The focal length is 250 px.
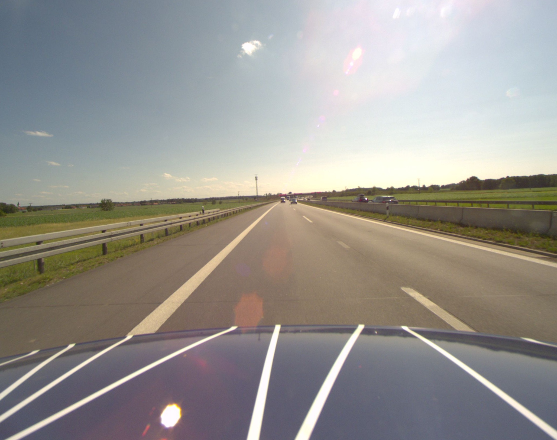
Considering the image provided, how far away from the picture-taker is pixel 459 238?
9335 mm

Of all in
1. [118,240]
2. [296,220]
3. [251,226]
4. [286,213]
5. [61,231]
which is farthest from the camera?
[61,231]

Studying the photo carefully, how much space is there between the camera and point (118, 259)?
7.43 metres

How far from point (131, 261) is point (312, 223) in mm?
11258

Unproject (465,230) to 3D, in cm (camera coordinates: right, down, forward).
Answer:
(775, 41, 1030)

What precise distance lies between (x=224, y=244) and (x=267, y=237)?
83.1 inches

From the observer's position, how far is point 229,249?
28.5ft

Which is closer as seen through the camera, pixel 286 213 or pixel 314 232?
pixel 314 232

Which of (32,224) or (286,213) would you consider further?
(32,224)

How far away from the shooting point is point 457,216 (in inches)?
441

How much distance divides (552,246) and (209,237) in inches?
451

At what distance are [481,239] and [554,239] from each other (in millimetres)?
1681

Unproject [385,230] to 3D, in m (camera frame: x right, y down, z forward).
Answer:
(5.10, 0.49, 11.87)

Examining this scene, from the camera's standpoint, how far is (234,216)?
25.7 metres

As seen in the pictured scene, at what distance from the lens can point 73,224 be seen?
196 ft

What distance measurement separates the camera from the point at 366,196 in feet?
137

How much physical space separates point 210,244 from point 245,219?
463 inches

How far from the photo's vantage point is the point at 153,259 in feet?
24.0

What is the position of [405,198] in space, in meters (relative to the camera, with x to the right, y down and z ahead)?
(10.78, -1.87, 20.91)

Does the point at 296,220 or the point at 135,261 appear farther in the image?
the point at 296,220

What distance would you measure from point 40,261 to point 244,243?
18.5 ft

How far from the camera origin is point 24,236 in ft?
130

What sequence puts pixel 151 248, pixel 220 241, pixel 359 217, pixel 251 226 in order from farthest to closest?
pixel 359 217 > pixel 251 226 > pixel 220 241 > pixel 151 248
